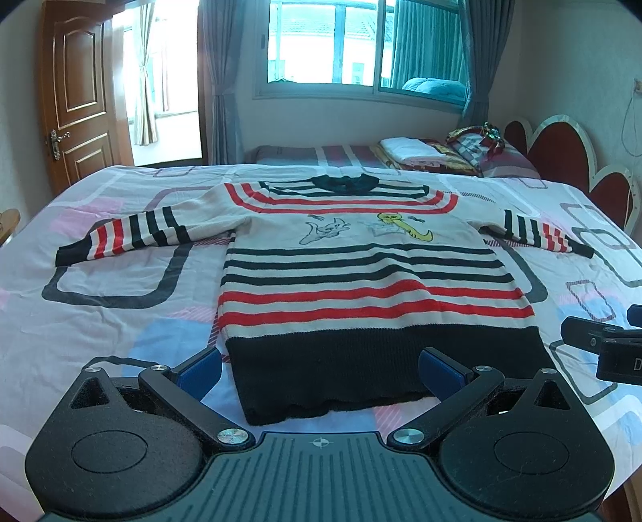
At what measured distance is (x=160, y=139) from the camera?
10.258ft

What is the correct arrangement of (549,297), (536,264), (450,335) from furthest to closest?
(536,264)
(549,297)
(450,335)

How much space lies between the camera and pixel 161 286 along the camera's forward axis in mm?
369

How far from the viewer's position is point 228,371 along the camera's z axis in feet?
0.914

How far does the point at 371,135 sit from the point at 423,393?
7.055 feet

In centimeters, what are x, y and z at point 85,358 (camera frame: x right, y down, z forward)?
(-27.8, 9.3, 26.0)

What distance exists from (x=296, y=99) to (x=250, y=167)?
4.781 ft

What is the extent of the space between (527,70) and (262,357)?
110.20 inches

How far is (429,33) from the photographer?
2.552m

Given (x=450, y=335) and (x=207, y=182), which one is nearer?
(x=450, y=335)

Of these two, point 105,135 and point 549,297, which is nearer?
point 549,297

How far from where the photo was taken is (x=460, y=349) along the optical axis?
30.9cm

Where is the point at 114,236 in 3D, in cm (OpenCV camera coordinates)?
(-38.3, -7.8, 45.2)

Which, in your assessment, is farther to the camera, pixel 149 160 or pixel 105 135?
pixel 149 160

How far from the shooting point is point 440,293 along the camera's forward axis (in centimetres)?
38.0

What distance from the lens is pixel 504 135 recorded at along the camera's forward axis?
77.43 inches

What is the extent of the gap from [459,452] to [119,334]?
366 millimetres

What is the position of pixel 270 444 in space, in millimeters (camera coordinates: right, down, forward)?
(-12, 38, 61)

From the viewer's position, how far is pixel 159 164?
2965 millimetres

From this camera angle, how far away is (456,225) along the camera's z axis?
53.7 cm

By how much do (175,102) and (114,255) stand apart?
366.3cm

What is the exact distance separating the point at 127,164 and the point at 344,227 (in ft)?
7.664

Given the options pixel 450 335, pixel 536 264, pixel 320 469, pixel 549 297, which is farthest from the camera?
pixel 536 264
